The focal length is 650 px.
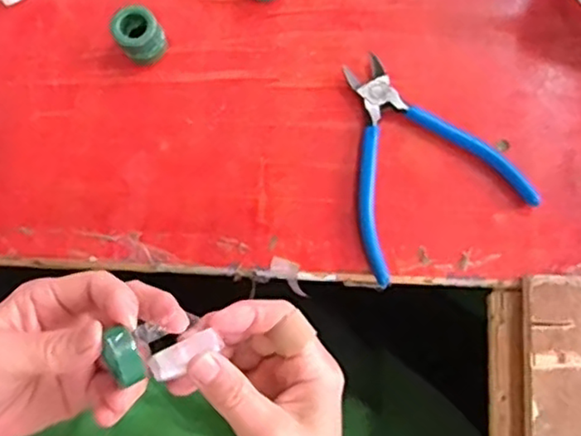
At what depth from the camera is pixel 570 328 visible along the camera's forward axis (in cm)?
40.3

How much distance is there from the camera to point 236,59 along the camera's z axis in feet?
1.49

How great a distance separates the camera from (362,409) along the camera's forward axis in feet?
1.87

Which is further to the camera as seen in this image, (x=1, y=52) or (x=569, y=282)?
(x=1, y=52)

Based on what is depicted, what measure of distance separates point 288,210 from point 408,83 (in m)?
0.12

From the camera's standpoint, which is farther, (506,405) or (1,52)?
(1,52)

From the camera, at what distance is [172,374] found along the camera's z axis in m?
0.34

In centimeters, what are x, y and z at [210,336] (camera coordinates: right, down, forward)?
(-4.3, 6.4, 34.7)

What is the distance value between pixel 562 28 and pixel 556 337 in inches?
8.59

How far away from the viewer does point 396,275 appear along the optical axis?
0.42 meters

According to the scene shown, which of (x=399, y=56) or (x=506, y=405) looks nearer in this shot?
(x=506, y=405)

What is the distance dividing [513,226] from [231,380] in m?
0.22

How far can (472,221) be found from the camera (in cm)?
43.2

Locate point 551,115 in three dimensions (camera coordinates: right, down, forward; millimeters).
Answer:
(181, -71, 447)

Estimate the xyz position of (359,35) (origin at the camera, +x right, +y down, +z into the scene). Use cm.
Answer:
(4.9, -13.0, 45.8)

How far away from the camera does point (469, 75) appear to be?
455 mm

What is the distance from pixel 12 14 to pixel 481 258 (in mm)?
371

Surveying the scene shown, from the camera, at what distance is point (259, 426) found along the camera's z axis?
0.34 metres

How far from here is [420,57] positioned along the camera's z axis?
17.94 inches

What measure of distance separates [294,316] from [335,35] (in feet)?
0.69

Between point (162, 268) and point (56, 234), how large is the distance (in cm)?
7.6
